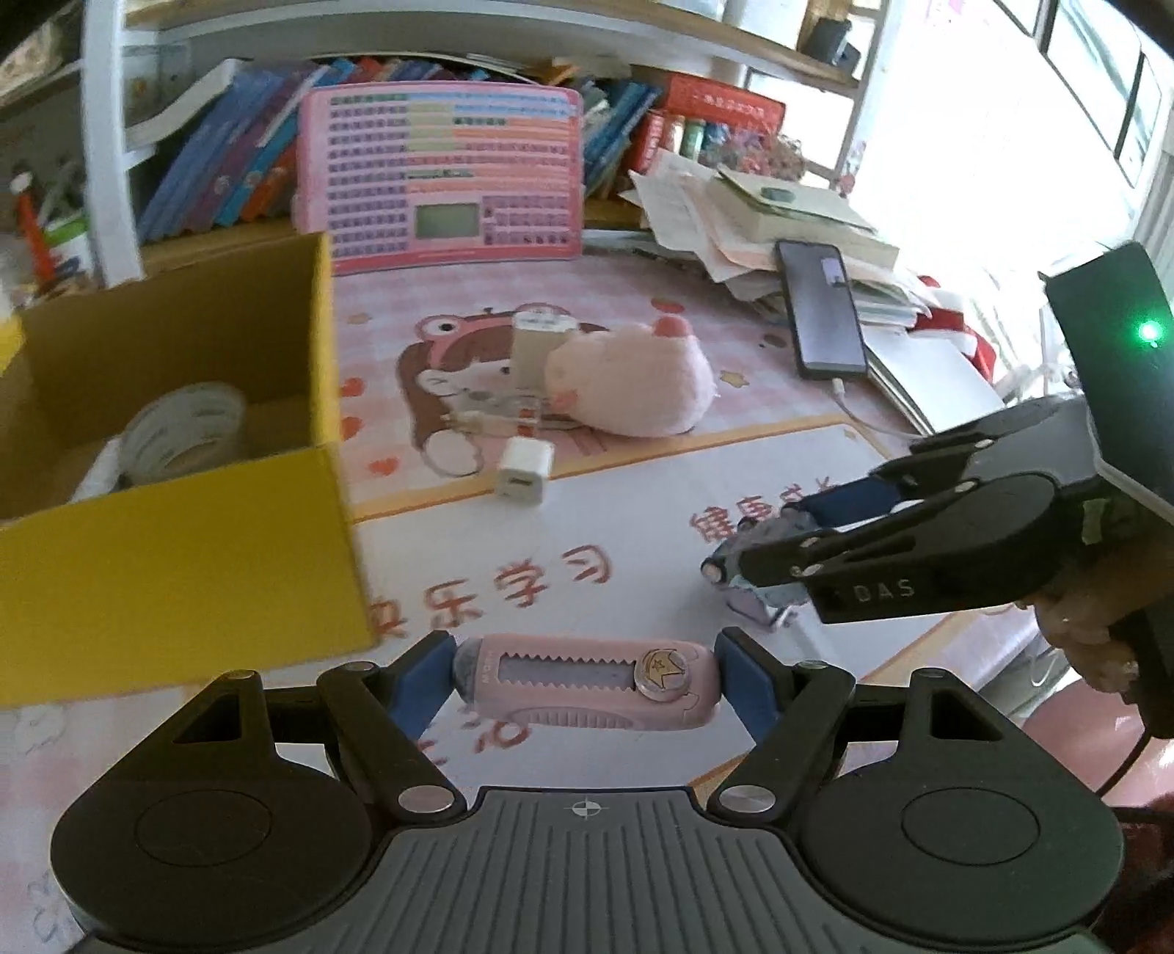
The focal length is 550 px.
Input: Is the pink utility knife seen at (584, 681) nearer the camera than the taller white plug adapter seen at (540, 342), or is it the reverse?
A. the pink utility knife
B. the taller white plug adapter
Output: A
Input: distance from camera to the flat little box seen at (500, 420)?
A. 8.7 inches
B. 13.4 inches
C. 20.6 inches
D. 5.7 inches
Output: B
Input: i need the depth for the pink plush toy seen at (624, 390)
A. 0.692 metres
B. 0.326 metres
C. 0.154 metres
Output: B
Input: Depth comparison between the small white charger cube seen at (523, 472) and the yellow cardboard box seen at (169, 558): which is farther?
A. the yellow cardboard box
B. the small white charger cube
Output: B
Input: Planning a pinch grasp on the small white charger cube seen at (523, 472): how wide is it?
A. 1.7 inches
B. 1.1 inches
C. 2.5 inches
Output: B
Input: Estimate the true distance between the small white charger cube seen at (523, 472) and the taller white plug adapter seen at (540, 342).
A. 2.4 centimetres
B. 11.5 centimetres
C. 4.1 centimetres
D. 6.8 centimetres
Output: B
